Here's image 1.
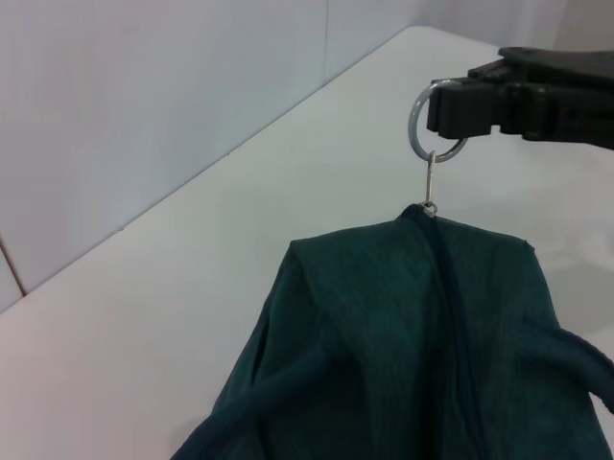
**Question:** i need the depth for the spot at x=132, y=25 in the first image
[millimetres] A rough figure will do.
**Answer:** 400 millimeters

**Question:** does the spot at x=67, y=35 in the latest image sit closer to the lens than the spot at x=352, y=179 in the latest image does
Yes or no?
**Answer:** yes

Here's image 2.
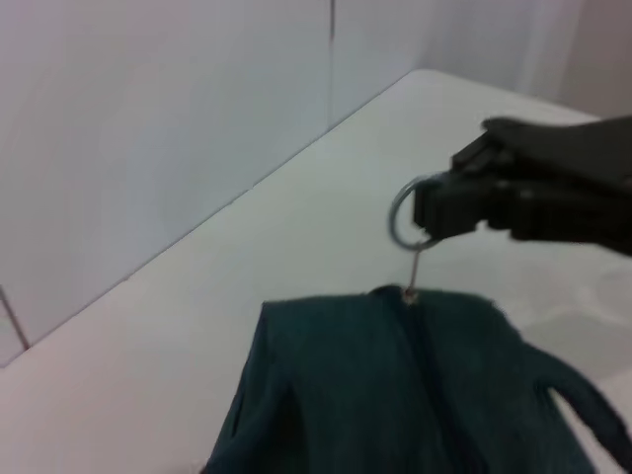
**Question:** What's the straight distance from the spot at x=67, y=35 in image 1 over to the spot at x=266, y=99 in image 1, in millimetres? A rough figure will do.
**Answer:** 236 millimeters

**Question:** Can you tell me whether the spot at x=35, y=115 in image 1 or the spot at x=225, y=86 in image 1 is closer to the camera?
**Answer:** the spot at x=35, y=115 in image 1

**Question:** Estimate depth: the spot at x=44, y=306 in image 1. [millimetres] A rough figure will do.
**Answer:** 425 millimeters

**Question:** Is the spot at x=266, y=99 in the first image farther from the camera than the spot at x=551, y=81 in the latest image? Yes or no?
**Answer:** no

